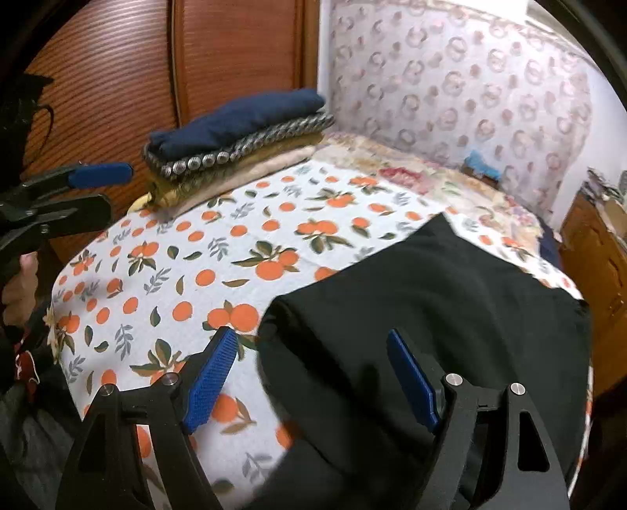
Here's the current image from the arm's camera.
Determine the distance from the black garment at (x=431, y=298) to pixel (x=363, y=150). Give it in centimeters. about 114.6 cm
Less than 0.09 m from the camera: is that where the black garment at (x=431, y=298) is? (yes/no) no
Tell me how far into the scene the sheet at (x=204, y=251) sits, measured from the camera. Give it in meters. about 0.247 m
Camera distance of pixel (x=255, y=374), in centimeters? about 16.3 cm
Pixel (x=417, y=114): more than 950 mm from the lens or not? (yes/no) yes
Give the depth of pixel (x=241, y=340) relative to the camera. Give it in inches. about 7.1 in
